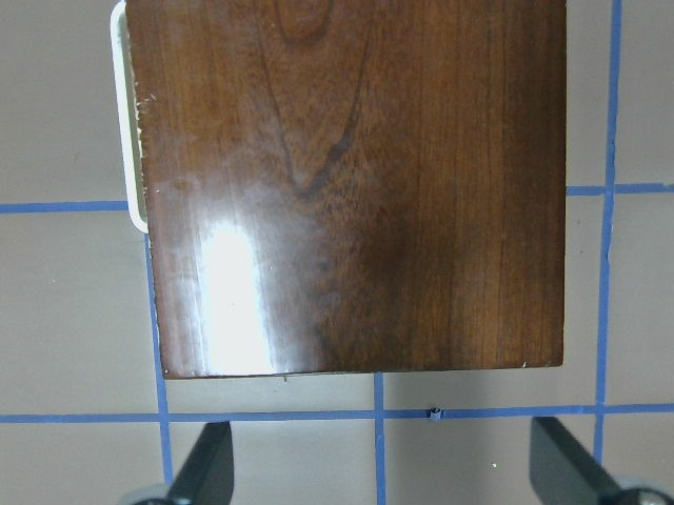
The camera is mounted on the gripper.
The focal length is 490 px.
Operator: In this picture, the white handle is left of the gripper or right?
Robot: Easy: left.
Operator: According to the camera on the gripper, do we move up or down to point at the white handle?
Robot: Go up.
Operator: Give the along-axis distance from the fingertip plane to the white handle.
Robot: Roughly 20.5 cm.
